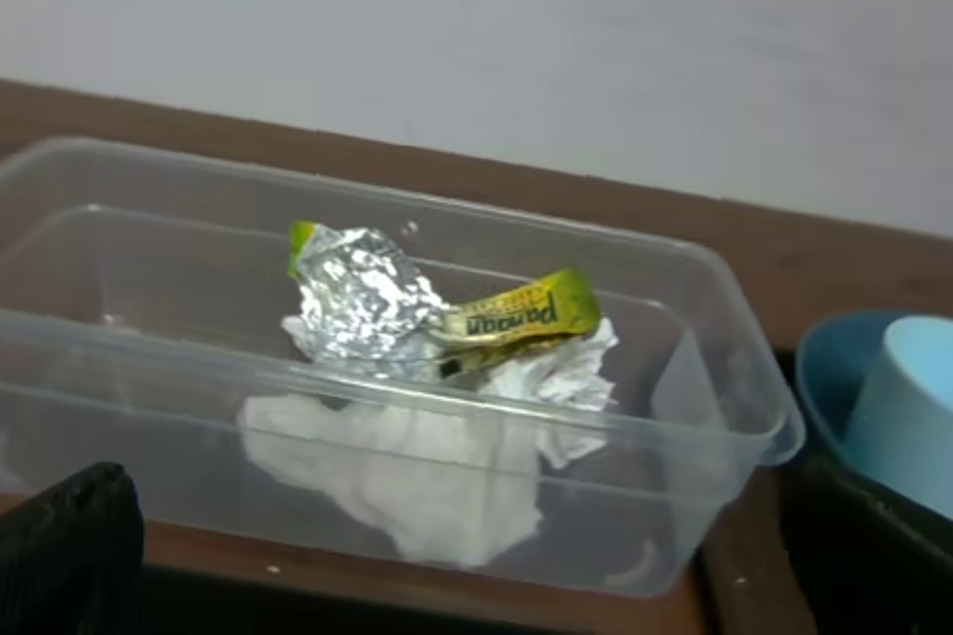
Query: Is the crinkled silver foil wrapper seen at (370, 298) sitting left or right of the fingertips?
Result: left
Query: So how far away from us is the crinkled silver foil wrapper seen at (370, 298) in this picture, in centimetres? Round it. Just the number.
Result: 31
